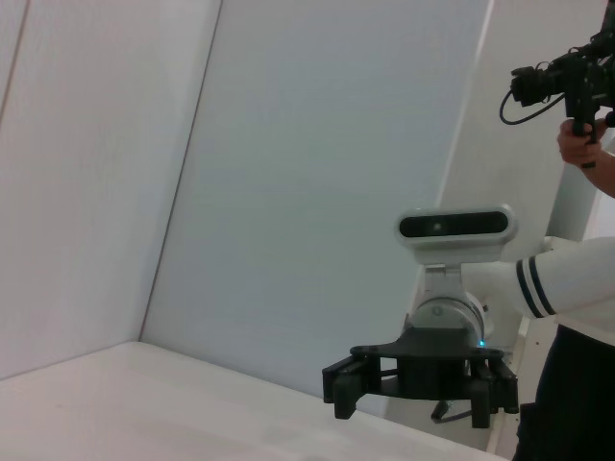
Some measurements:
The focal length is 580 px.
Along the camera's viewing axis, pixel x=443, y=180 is 83 cm out.
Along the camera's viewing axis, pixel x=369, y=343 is 86 cm out.
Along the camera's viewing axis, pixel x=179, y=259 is 91 cm out.
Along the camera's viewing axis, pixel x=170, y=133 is 84 cm out.
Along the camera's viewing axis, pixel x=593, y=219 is 193 cm out.
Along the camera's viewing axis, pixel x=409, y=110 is 83 cm out.
